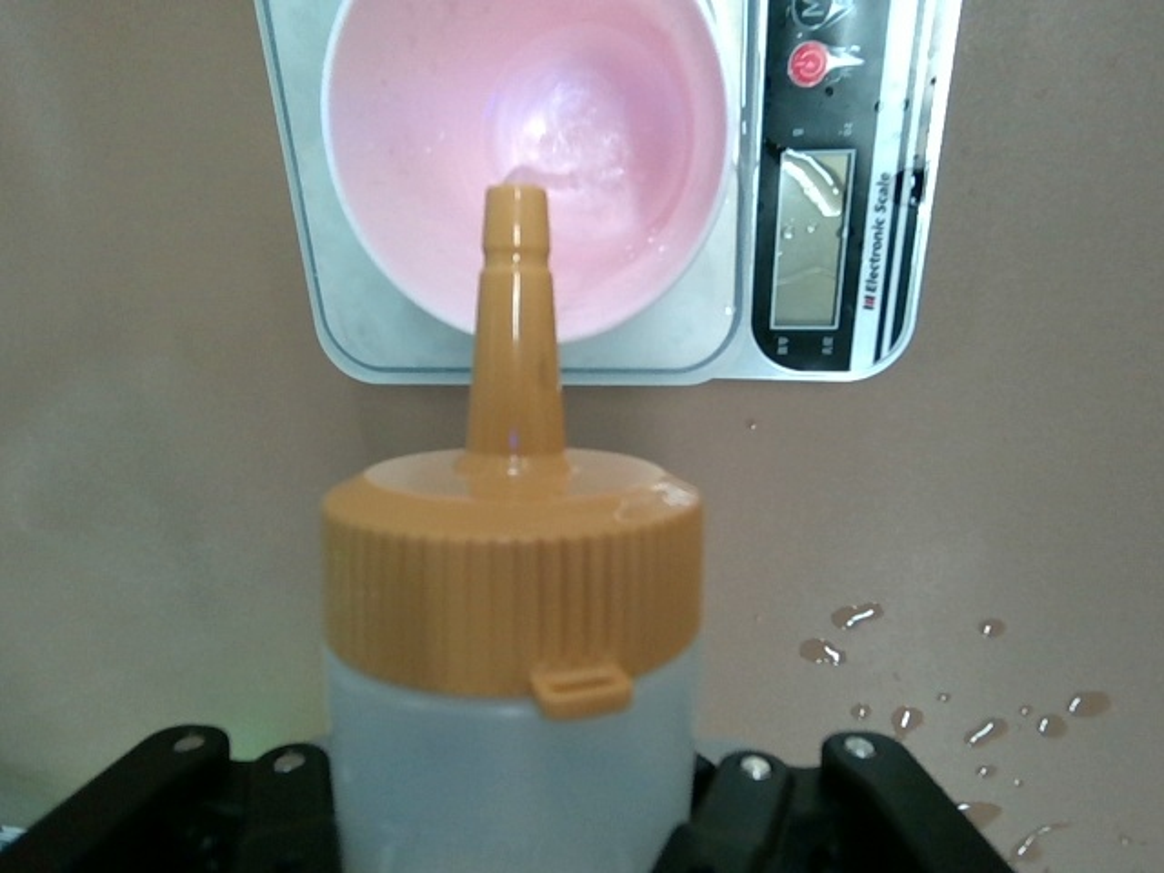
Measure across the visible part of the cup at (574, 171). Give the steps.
Actual size ≈ 7.7 cm
Endpoints: (331, 171), (722, 171)
Size in pixels = 722 − 331 = 391 px
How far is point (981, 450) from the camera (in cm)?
25.7
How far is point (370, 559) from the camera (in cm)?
7.8
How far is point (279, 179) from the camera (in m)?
0.26
